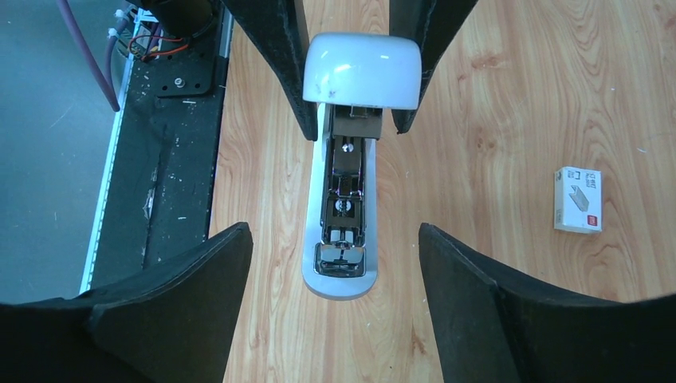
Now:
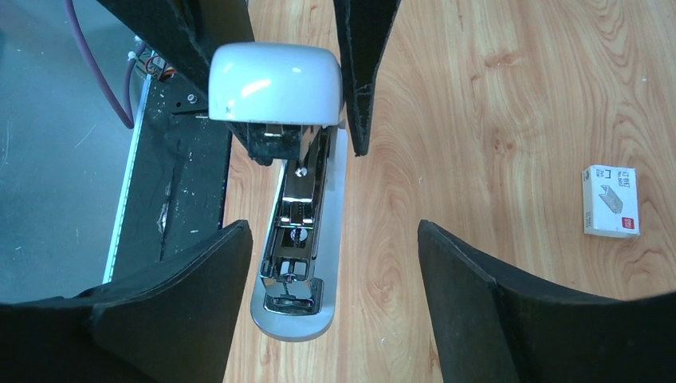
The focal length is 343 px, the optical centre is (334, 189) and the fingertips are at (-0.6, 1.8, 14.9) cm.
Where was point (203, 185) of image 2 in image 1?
[191, 172]
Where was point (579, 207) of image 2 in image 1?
[550, 204]
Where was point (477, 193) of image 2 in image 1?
[460, 188]
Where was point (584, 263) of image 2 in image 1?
[552, 256]
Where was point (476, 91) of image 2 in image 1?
[462, 90]
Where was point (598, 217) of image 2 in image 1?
[567, 214]
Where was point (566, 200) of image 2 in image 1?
[539, 198]
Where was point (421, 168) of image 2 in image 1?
[408, 163]
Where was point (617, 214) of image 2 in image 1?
[583, 212]
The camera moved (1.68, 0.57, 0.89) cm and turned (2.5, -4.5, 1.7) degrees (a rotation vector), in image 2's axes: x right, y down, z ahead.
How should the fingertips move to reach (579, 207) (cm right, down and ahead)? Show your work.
Same point in image 1: (550, 204)
Lens distortion: small
Without the rotation = (550, 204) rotated by (-2.5, 4.5, -1.7) degrees = (591, 213)
Disparity in x = 591 − 579 = 12 px
Pixels from centre = 591 − 334 = 257 px
Depth = (focal length × move right − pixels from centre × move ahead) / disparity = (343 × 1.68 − 257 × 0.89) / 12 = (576.24 − 228.73) / 12 = 347.51 / 12 = 29.0 cm
Right of the camera ≈ 21.0 cm
Down from the camera ≈ 1.5 cm
Offset = (right, down, depth) − fingertips = (21.0, 1.5, 29.0) − (-0.6, 1.8, 14.9) = (21.6, -0.3, 14.1) cm
Between the fingers? no
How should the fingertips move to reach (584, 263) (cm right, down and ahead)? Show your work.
Same point in image 1: (552, 256)
Lens distortion: small, but the parallax is too slight for a reliable depth
Depth by eye ≈ 26.8 cm
Right of the camera ≈ 19.8 cm
Down from the camera ≈ 5.8 cm
Offset = (right, down, depth) − fingertips = (19.8, 5.8, 26.8) − (-0.6, 1.8, 14.9) = (20.4, 4.0, 11.9) cm
Between the fingers? no
